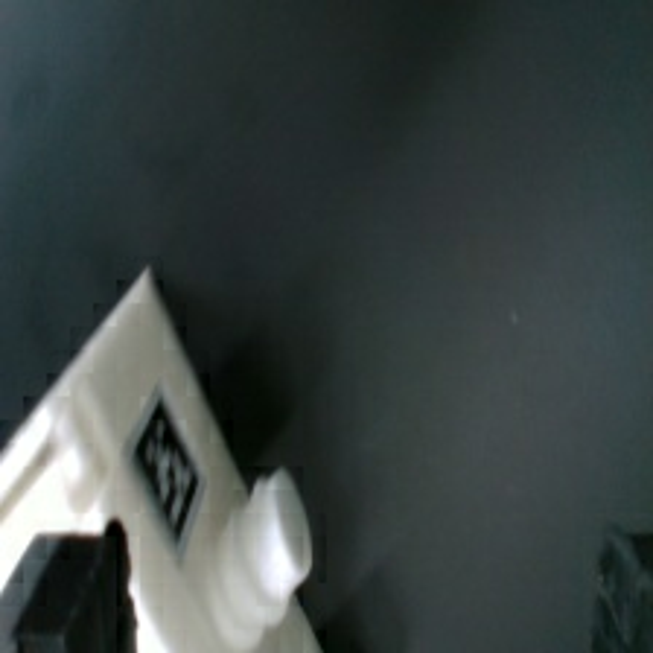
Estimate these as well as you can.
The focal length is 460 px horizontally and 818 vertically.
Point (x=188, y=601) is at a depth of 0.126 m.
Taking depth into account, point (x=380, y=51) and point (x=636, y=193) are 0.088 m apart.
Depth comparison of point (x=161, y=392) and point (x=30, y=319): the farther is point (x=30, y=319).
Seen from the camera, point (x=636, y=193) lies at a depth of 0.150 m.
